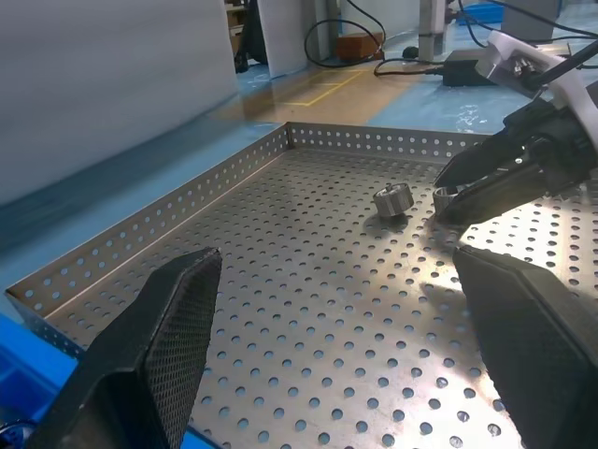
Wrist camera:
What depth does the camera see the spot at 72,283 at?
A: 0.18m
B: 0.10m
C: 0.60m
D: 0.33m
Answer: D
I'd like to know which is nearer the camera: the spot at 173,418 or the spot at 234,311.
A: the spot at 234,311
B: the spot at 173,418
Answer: B
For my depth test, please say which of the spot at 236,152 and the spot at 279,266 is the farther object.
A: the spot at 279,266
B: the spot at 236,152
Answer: B
